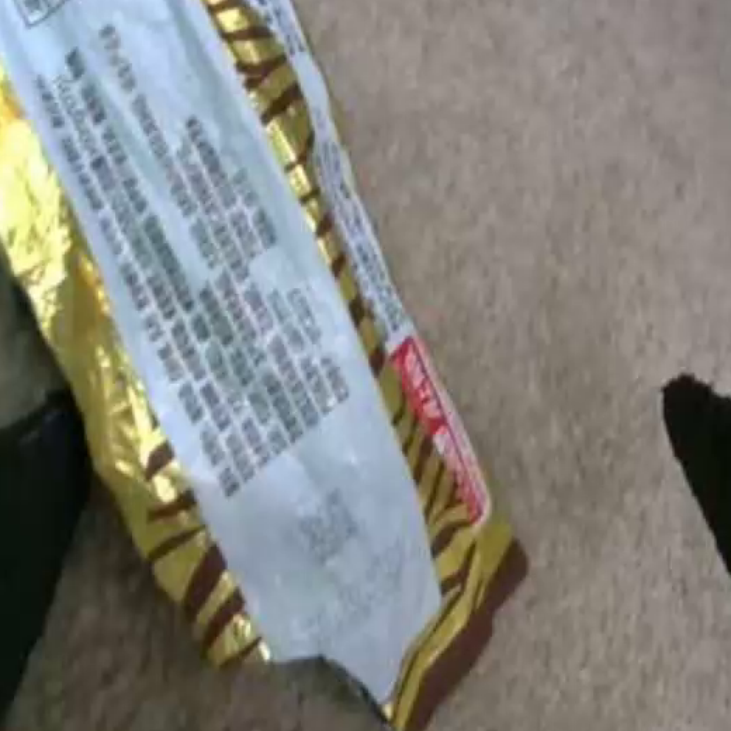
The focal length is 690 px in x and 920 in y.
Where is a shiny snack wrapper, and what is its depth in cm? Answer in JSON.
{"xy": [103, 51], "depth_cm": 10.4}
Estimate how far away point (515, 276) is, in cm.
15.6
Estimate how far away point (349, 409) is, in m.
0.11
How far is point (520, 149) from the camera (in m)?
0.16
